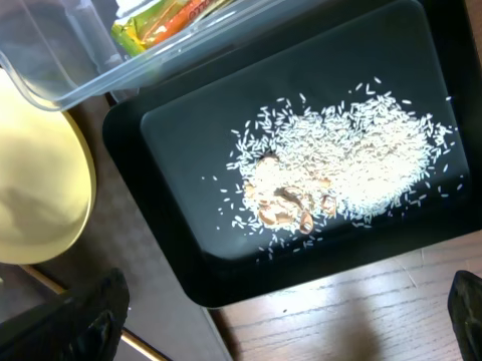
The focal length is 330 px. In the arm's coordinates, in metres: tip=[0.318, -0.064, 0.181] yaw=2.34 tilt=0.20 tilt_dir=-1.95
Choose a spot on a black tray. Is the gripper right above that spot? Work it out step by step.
Black tray: at (170, 140)
Where the gripper would land: (304, 166)
Error right in the image ≈ -0.118 m
Error up in the image ≈ 0.019 m
Image right, in the arm's axes = (cos(yaw), sin(yaw)) = (cos(2.34), sin(2.34)) = (-0.696, 0.718)
Image up, in the arm's axes = (-sin(yaw), cos(yaw)) = (-0.718, -0.696)
Move = error right × image right + error up × image up = -0.118 × (-0.696, 0.718) + 0.019 × (-0.718, -0.696) = (0.068, -0.098) m
New position = tip + move = (0.318, -0.064) + (0.068, -0.098) = (0.386, -0.162) m
Length of the move = √(0.068² + (-0.098)²) = 0.119 m
Lined up (within 0.02 m)? 0.119 ≥ 0.02, so no
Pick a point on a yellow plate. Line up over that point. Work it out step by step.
Yellow plate: at (29, 160)
Where the gripper would land: (304, 166)
Error right in the image ≈ -0.257 m
Error up in the image ≈ -0.002 m
Image right, in the arm's axes = (cos(yaw), sin(yaw)) = (cos(2.34), sin(2.34)) = (-0.696, 0.718)
Image up, in the arm's axes = (-sin(yaw), cos(yaw)) = (-0.718, -0.696)
Move = error right × image right + error up × image up = -0.257 × (-0.696, 0.718) + (-0.002) × (-0.718, -0.696) = (0.180, -0.183) m
New position = tip + move = (0.318, -0.064) + (0.180, -0.183) = (0.498, -0.247) m
Length of the move = √(0.180² + (-0.183)²) = 0.257 m
Lined up already (within 0.02 m)? 0.257 ≥ 0.02, so no
